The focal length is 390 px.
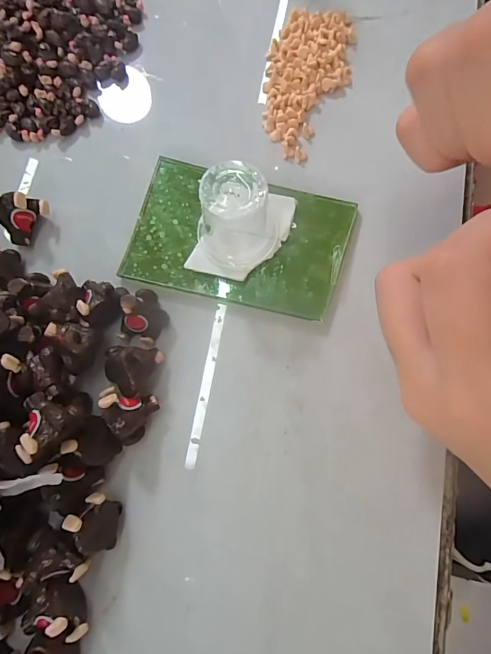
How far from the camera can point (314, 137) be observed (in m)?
0.212

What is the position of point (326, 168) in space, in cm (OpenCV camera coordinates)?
(4.3, -8.3, 20.8)

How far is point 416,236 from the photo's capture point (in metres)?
0.189

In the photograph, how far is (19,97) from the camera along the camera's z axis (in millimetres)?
216

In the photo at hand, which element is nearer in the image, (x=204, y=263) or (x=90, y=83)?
(x=204, y=263)

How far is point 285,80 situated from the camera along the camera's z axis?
0.711 feet

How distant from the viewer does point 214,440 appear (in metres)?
0.177

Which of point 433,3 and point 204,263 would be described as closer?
point 204,263

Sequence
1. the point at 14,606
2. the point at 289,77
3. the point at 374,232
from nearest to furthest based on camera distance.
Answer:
the point at 14,606 → the point at 374,232 → the point at 289,77

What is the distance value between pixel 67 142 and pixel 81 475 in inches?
6.85

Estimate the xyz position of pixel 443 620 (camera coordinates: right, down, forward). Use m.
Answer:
(0.081, 0.121, 0.161)

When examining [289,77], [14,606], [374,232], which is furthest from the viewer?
[289,77]

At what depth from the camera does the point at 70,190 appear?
211 mm

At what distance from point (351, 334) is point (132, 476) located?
11.8 centimetres

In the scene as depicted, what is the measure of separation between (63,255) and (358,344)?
0.502 feet

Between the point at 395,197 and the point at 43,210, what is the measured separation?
17.6 cm

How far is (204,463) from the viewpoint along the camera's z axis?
0.579 feet

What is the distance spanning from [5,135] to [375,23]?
0.219m

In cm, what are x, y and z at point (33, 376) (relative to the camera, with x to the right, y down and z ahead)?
(-8.7, 2.0, 16.1)

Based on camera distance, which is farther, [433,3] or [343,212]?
[433,3]

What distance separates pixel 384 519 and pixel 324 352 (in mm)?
76

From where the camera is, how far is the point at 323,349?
0.185m

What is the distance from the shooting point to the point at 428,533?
167 mm
